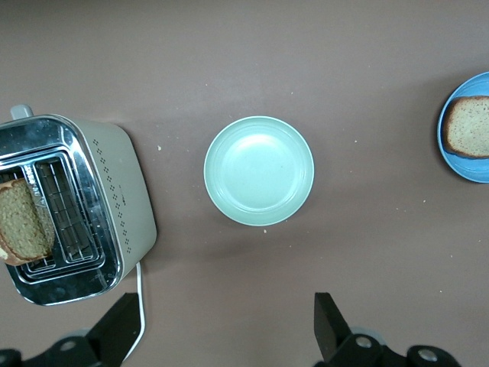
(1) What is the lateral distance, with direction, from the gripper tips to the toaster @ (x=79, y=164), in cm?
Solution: left by 20.1 cm
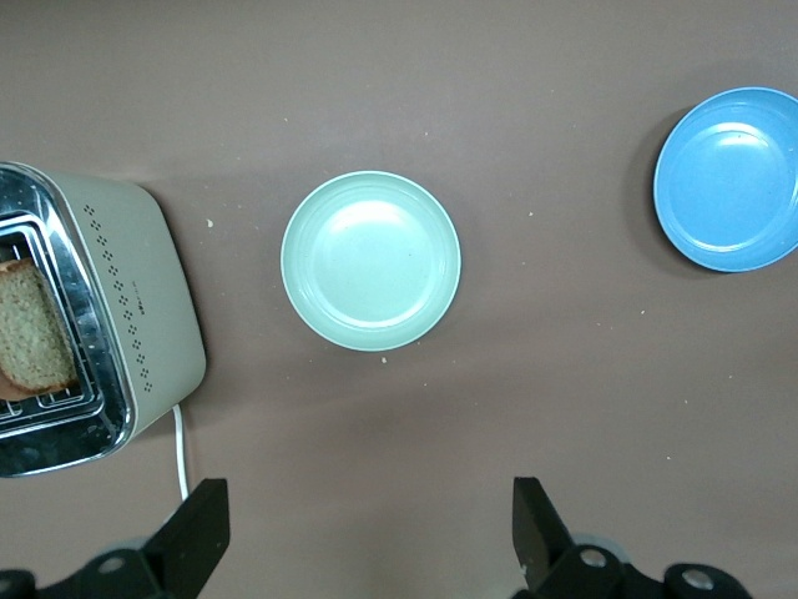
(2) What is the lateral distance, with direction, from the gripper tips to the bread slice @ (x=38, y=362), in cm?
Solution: left by 27.4 cm
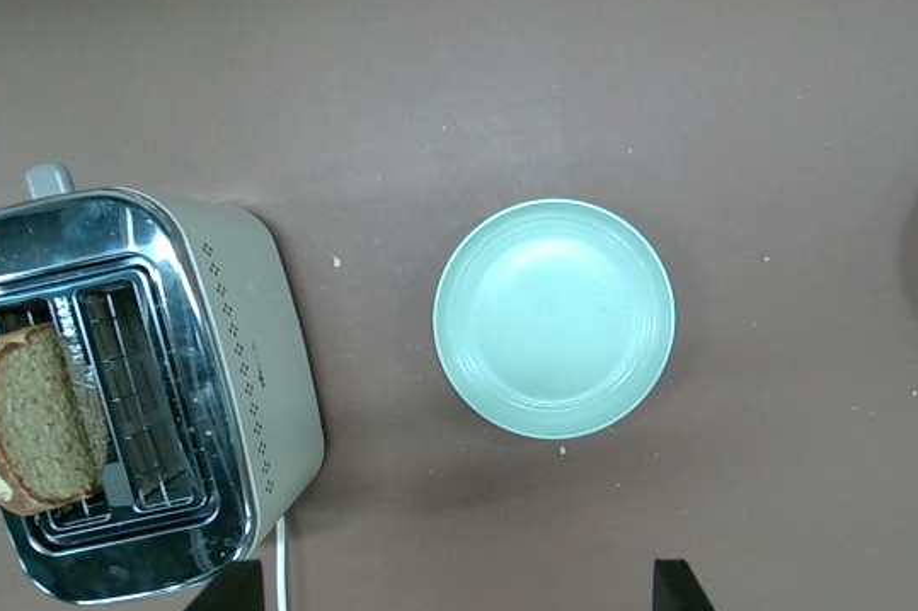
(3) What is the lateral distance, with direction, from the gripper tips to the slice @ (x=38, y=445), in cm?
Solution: left by 25.1 cm
